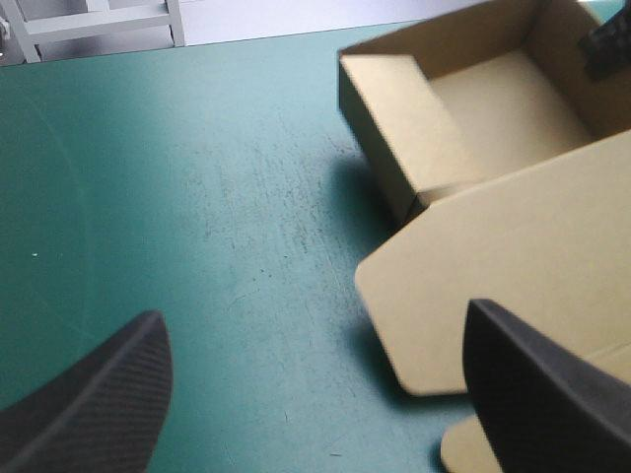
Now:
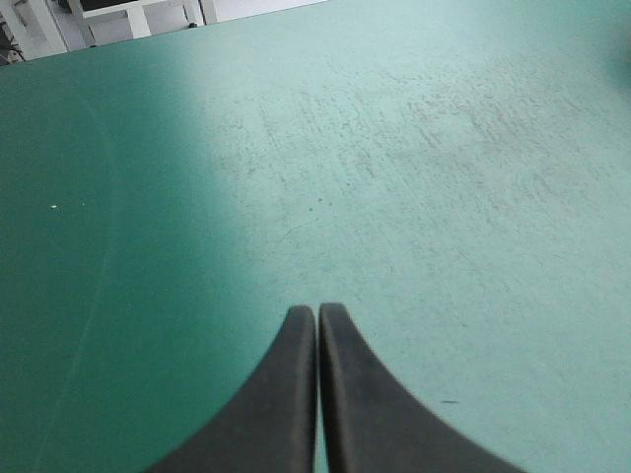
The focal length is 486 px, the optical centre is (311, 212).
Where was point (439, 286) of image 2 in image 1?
[342, 361]
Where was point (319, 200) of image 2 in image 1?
[262, 271]
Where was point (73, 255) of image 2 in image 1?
[56, 308]
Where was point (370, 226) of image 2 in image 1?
[298, 301]
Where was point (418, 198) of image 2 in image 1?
[337, 277]
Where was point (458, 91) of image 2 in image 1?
hidden
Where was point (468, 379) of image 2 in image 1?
[350, 439]
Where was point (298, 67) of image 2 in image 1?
[253, 118]
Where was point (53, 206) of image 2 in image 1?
[34, 254]
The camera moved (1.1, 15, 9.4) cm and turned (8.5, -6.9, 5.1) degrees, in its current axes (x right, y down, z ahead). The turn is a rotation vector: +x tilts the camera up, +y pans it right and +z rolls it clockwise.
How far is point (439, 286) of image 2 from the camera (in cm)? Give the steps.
Same point in image 1: (342, 361)
Lens distortion: small
Corrected for the turn = (342, 361) rotated by (-8.5, 6.9, -5.1) degrees = (423, 441)
Shift in y = 441 - 286 = 155 px
Pixels from centre = 441 - 212 = 229 px
Depth = (focal length · move down - pixels from centre · move ahead) / shift = (486 · 15 - 229 · 9.4) / 155 = (7290 - 2152.6) / 155 = 5137.4 / 155 = 33.1 cm
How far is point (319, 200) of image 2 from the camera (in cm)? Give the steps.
Same point in image 1: (262, 271)
Lens distortion: small
Corrected for the turn = (262, 271) rotated by (-8.5, 6.9, -5.1) degrees = (329, 347)
Shift in y = 347 - 200 = 147 px
Pixels from centre = 347 - 212 = 135 px
Depth = (focal length · move down - pixels from centre · move ahead) / shift = (486 · 15 - 135 · 9.4) / 147 = (7290 - 1269) / 147 = 6021 / 147 = 41.0 cm
